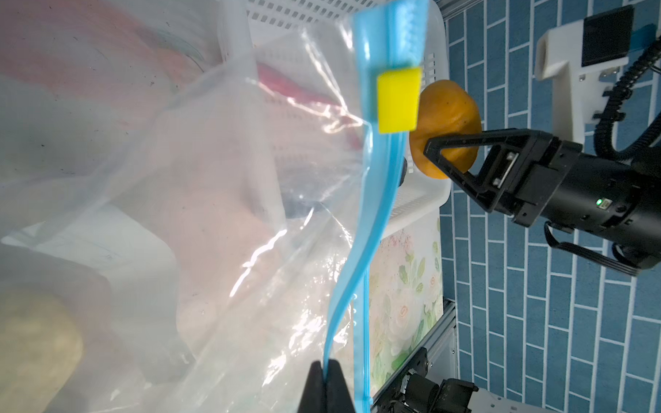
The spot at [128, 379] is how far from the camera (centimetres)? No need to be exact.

around 20 centimetres

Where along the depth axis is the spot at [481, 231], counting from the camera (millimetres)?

around 669 millimetres

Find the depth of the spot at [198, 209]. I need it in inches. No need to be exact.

around 9 inches

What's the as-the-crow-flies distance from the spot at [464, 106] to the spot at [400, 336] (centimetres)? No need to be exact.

around 45 centimetres

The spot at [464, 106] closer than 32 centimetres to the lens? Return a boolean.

true

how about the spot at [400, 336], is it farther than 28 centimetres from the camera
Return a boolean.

true

